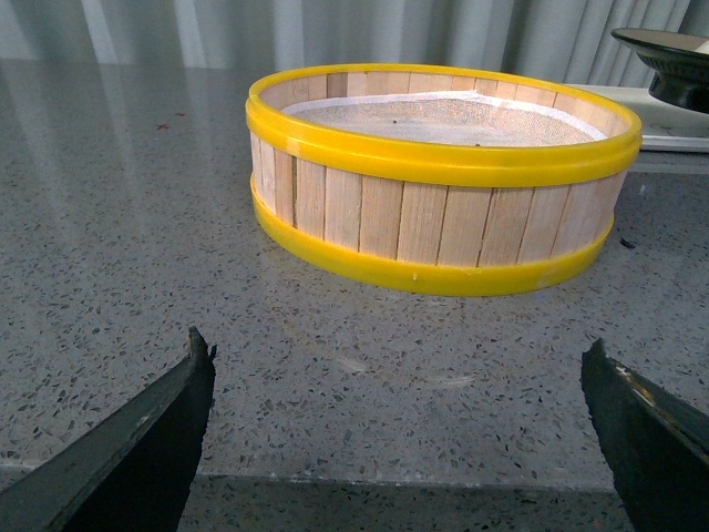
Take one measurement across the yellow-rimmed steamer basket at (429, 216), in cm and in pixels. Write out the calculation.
Actual size ≈ 17.9 cm
Edges: (252, 161), (616, 198)
Size in the image = √((616 − 252)² + (198 − 161)²) = 366 px
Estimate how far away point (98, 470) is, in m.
0.063
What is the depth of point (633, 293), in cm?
20.8
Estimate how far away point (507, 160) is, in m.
0.168
